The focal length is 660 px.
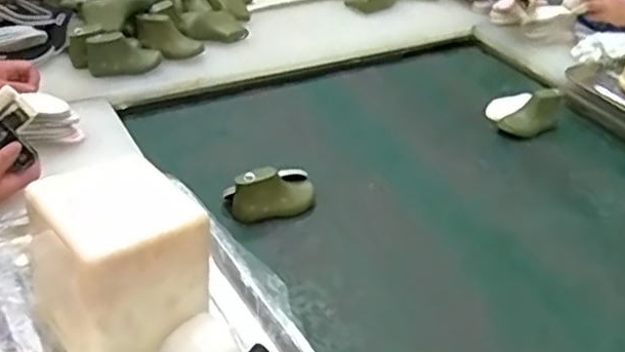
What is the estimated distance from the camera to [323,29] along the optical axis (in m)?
1.465

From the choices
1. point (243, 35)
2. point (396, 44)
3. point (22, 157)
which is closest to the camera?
point (22, 157)

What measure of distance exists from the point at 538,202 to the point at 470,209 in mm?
121

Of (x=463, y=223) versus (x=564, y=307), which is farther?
(x=463, y=223)

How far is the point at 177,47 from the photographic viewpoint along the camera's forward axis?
1240mm

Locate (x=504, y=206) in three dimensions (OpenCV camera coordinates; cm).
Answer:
(31.3, 5.1, 110.1)

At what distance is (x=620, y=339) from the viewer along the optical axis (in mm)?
856

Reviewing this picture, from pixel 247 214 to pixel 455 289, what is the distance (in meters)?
0.311

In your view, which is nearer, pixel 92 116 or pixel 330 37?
pixel 92 116

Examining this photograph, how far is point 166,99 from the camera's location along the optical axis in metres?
1.202

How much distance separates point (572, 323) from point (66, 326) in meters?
0.628

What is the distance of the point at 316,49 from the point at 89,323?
927 millimetres

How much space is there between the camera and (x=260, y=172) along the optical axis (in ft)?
3.099

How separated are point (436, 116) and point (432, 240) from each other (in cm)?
34.8

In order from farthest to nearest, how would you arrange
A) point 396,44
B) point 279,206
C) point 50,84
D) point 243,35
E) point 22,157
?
point 396,44 > point 243,35 > point 50,84 > point 279,206 > point 22,157

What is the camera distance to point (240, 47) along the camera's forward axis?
4.335 feet

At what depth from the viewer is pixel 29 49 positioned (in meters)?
1.154

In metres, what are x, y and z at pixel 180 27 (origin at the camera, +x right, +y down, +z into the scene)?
(-0.259, -0.291, 1.284)

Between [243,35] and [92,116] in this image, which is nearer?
[92,116]

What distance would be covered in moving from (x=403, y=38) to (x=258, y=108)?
0.472 meters

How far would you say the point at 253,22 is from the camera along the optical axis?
1411mm

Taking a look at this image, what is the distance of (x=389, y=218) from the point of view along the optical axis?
1.034 meters

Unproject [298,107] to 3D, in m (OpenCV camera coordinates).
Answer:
(-0.027, -0.126, 1.221)
